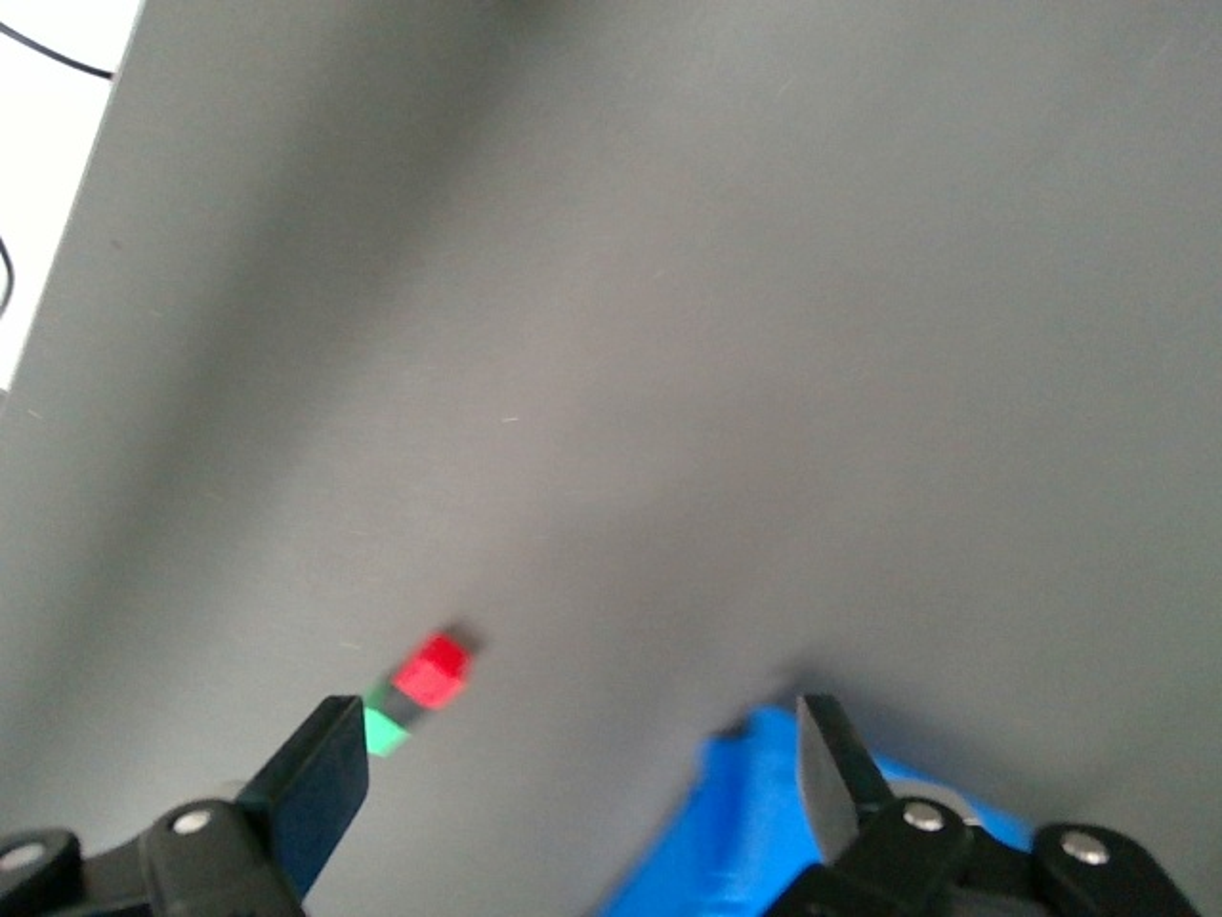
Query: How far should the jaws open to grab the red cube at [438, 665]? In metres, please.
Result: 0.054 metres
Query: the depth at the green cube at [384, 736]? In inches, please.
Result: 23.4 inches
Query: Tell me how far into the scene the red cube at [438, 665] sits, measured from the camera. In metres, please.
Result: 0.555 metres
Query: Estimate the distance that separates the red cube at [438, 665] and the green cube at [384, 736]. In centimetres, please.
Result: 9.6 centimetres
